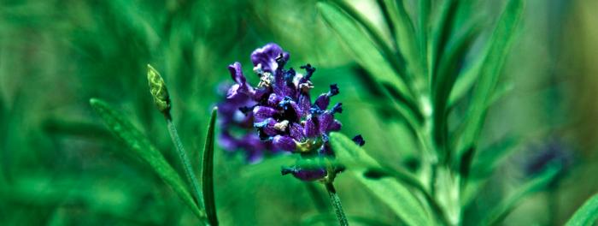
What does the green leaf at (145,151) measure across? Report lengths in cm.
0.3

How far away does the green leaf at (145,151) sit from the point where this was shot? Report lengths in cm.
18.3

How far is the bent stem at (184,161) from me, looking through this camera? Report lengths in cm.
17.7

